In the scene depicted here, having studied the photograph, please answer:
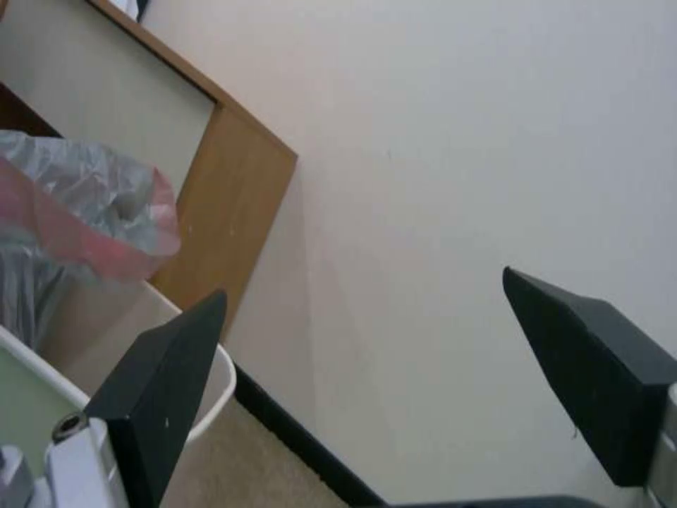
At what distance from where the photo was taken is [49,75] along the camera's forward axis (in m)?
0.500

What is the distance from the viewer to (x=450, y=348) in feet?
2.376

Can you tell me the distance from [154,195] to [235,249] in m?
0.315

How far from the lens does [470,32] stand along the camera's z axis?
70.4cm

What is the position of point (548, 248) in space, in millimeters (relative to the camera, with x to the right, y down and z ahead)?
(419, -13, 685)

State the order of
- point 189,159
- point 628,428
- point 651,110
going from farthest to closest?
point 651,110, point 189,159, point 628,428

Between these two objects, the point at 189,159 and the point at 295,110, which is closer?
the point at 189,159

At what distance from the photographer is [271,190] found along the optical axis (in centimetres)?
70.3

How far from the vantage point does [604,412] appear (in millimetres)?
80

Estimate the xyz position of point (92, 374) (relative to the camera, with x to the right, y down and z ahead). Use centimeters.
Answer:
(-24.3, 8.6, 33.6)

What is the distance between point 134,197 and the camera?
0.340 meters

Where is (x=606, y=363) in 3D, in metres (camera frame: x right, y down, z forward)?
(0.062, 0.018, 0.079)

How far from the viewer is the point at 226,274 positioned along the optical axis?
678 millimetres

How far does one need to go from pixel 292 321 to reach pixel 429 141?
16.63 inches

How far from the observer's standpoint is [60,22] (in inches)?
19.39

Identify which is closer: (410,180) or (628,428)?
(628,428)

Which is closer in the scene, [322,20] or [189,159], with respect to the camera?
[189,159]

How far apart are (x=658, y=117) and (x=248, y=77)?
83.3cm

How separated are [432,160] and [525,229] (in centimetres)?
21.2

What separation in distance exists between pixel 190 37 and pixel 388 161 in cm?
52.7

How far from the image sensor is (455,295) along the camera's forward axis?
0.720 meters

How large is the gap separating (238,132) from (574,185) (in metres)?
0.636

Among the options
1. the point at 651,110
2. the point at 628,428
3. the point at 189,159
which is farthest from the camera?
the point at 651,110
